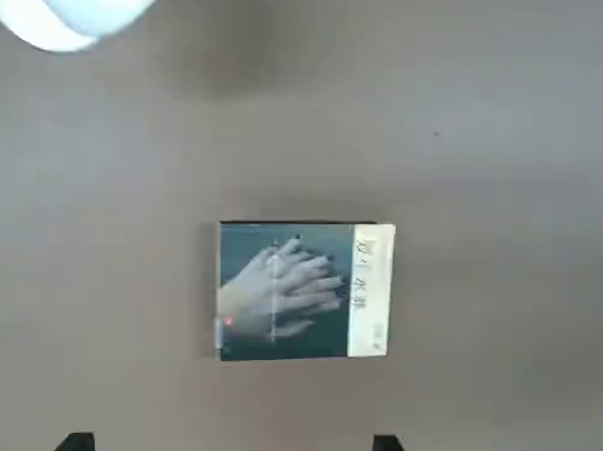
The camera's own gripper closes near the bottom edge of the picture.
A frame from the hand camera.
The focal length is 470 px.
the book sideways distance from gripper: Right: 2 inches.
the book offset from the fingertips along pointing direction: 16 inches.
